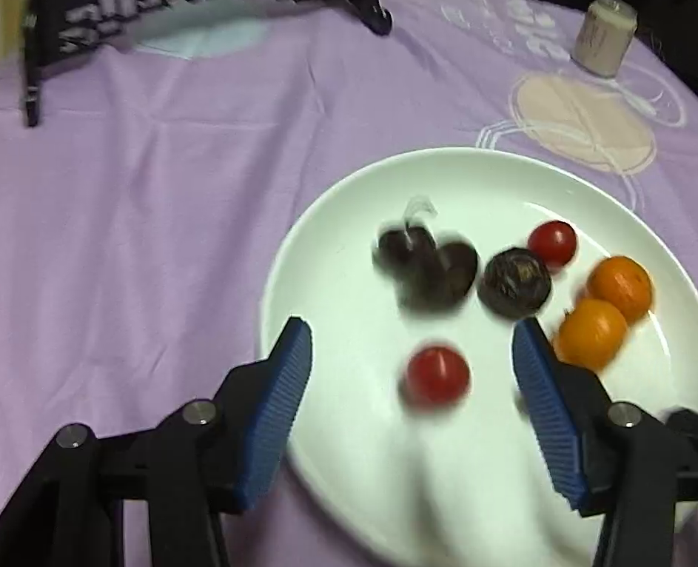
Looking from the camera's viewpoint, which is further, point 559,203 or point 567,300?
point 559,203

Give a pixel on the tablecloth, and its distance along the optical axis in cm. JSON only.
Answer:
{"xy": [115, 221], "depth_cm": 25.6}

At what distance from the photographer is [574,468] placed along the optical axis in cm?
7.1

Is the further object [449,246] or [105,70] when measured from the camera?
[105,70]

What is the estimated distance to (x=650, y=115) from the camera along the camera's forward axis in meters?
0.400

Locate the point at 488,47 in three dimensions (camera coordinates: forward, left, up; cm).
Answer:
(44.6, -15.5, 26.4)

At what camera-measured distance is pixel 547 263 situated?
0.247m

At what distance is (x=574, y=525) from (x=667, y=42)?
1.476 meters

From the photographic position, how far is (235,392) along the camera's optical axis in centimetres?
9.4

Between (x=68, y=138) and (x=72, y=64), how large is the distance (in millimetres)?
128

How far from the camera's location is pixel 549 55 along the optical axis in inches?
17.97

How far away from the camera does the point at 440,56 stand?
418 millimetres

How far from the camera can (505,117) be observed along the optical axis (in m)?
0.367

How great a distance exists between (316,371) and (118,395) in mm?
102

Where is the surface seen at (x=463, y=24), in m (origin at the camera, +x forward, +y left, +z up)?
(0.474, -0.134, 0.312)

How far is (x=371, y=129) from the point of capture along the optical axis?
0.332 m

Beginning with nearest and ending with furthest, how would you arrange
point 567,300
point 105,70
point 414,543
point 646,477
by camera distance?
point 646,477
point 414,543
point 567,300
point 105,70

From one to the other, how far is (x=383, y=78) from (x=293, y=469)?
1.096 feet
